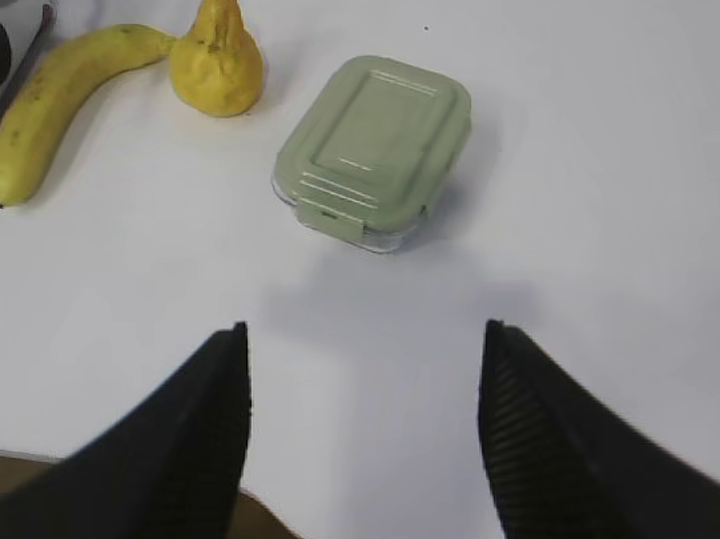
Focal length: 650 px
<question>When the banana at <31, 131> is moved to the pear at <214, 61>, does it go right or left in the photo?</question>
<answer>right</answer>
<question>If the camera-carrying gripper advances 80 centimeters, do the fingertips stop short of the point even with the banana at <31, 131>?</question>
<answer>no</answer>
